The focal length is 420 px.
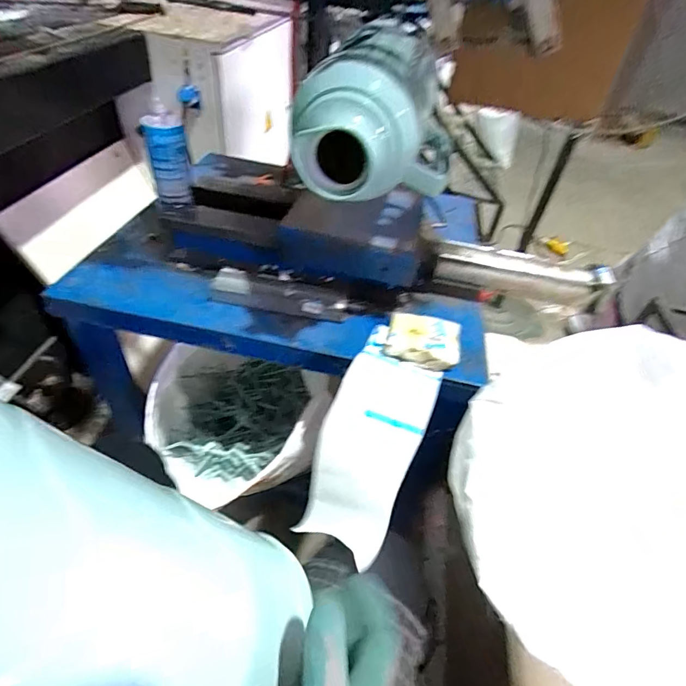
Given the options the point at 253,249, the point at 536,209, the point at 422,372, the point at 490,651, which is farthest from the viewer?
the point at 536,209

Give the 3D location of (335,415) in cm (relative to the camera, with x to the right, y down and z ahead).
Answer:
(-1.0, 8.8, 51.7)

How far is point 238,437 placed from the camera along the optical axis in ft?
3.014

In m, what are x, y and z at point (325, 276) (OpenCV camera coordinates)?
(-0.028, -0.104, 0.668)

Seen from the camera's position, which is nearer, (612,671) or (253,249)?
(612,671)

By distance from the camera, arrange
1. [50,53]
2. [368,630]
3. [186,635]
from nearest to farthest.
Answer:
1. [186,635]
2. [368,630]
3. [50,53]

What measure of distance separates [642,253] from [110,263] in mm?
1594

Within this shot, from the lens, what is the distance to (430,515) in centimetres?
95.9

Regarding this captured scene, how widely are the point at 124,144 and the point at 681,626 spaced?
1.560 m

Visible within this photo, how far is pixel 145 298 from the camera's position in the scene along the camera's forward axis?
0.634 meters

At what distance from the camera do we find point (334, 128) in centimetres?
39.9

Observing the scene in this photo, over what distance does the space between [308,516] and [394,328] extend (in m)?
0.278

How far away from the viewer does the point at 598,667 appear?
339mm

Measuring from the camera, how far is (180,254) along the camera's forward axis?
2.262 feet

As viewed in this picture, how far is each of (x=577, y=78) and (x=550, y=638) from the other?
647 millimetres

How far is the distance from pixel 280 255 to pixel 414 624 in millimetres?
507

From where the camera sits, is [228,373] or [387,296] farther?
[228,373]

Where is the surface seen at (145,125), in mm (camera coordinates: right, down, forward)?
(-312, -343, 668)

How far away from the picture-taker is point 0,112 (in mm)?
813

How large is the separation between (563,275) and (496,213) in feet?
5.524

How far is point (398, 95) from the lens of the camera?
45.7cm

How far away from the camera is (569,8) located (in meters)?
0.459

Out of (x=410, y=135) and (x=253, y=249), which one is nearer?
(x=410, y=135)
